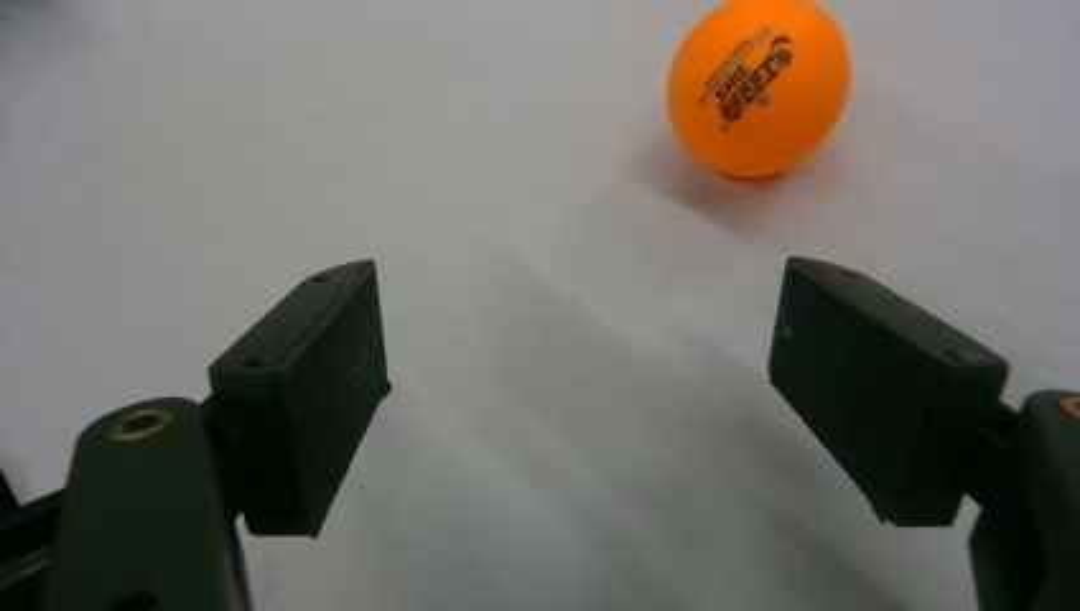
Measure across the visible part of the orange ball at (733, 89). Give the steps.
Physical size ≈ 3.7 cm
Edges: (668, 89), (846, 89)
Size in pixels = 846 - 668 = 178 px
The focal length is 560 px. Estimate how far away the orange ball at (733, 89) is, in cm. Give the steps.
Depth = focal length · physical size / size in pixels = 560 · 3.7 / 178 = 11.6 cm
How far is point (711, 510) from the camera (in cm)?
10.9
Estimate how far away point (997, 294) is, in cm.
11.6
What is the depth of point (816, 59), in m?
0.11
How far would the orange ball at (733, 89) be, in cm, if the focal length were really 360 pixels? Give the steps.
Depth = focal length · physical size / size in pixels = 360 · 3.7 / 178 = 7.5 cm
